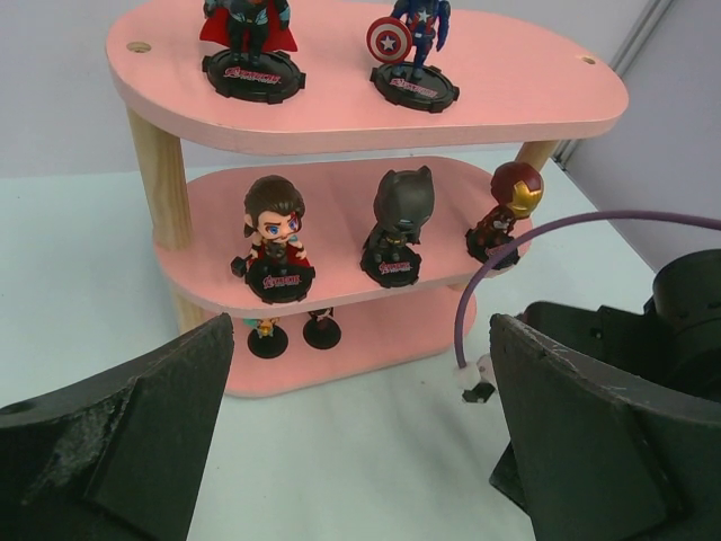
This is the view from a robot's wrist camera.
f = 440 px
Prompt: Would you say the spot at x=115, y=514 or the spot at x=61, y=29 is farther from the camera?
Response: The spot at x=61, y=29 is more distant.

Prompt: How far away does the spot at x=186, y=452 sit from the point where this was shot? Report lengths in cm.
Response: 11.1 cm or so.

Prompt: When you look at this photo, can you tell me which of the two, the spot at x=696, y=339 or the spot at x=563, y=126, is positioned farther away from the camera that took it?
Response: The more distant is the spot at x=563, y=126.

